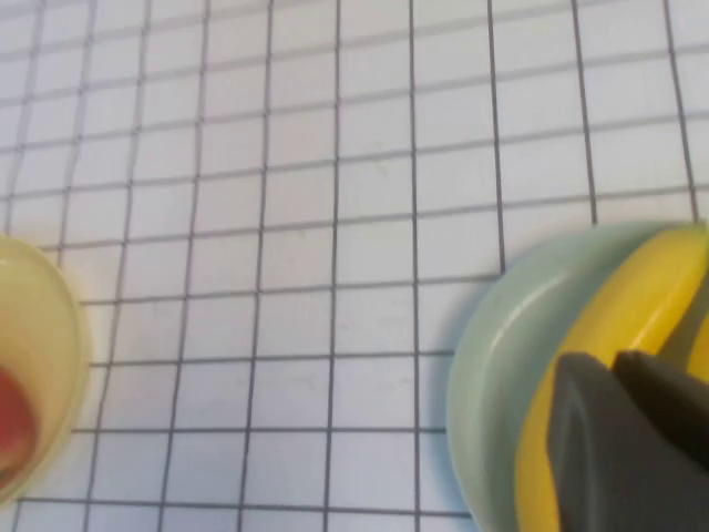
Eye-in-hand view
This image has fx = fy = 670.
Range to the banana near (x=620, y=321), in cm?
31.6 centimeters
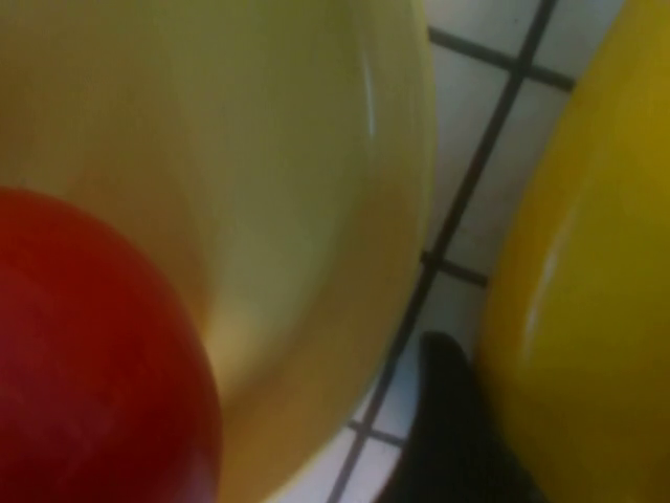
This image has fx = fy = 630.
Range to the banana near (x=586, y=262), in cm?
9.4 centimeters
